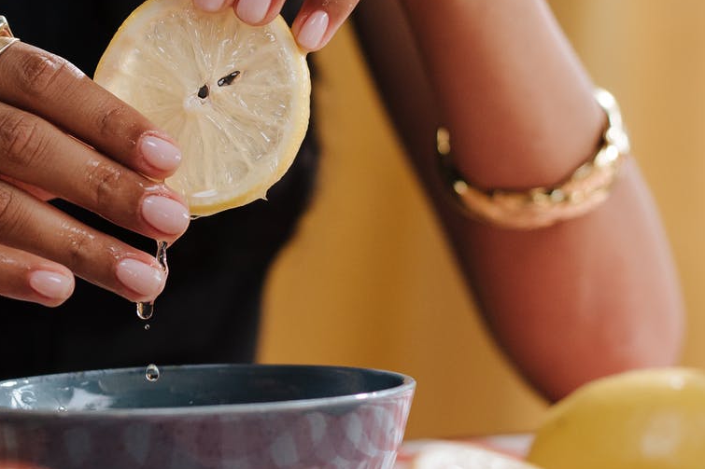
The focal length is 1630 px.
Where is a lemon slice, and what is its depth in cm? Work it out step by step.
Position in the image: (214, 94)
Edges: (138, 7), (281, 175)
Apparent span = sqrt((281 - 138)^2 + (175 - 7)^2) = 221 px
Physical span: about 6.5 cm
Depth = focal length * physical span / apparent span = 1630 * 6.5 / 221 = 47.9 cm
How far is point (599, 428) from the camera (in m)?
0.450
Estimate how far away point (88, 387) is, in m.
0.424
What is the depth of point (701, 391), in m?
0.446
